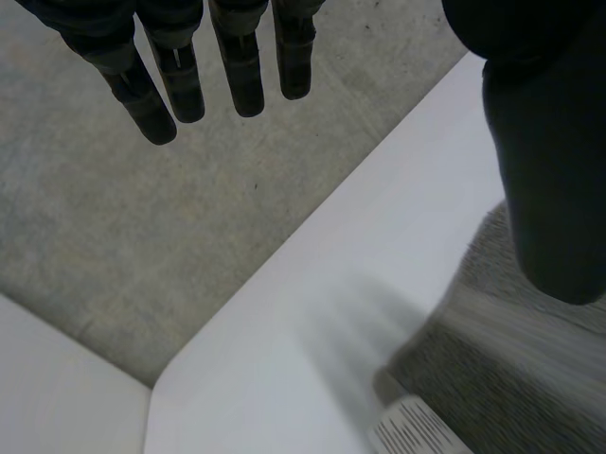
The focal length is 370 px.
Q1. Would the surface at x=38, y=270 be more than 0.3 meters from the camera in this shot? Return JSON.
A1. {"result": true}

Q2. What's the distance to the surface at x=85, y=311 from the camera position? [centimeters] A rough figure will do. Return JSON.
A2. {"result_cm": 56}

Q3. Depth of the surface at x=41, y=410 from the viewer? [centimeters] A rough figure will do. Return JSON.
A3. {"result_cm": 42}

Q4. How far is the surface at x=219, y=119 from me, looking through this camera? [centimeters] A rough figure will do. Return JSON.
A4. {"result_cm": 55}

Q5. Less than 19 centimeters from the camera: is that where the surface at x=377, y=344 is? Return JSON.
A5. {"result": false}

